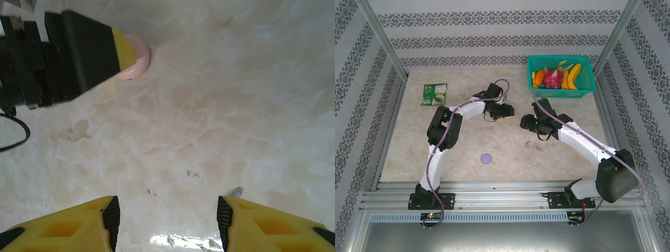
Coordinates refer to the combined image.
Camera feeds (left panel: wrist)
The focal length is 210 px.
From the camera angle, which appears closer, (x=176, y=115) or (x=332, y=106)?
(x=332, y=106)

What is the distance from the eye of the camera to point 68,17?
0.132 metres

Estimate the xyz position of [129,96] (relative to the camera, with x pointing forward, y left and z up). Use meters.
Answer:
(0.243, 0.046, 0.038)

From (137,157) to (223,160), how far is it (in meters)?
0.096

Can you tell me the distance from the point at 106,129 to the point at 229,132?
14.8cm

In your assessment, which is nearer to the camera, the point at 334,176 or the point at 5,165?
the point at 334,176

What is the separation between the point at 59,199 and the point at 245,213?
0.291m

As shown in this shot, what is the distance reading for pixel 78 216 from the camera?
0.231ft

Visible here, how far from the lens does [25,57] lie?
0.125m

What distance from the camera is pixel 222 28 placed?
200mm

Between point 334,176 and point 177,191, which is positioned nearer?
point 334,176

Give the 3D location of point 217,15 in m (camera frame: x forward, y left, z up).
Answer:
(0.202, -0.049, 0.111)

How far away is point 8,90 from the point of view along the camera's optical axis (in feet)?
0.426

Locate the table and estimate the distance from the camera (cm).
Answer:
(236,78), 19.5 cm

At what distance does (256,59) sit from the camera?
18.8 cm

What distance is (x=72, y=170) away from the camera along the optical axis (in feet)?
0.917

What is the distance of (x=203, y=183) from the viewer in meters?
0.207

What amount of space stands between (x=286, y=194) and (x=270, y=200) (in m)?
0.015
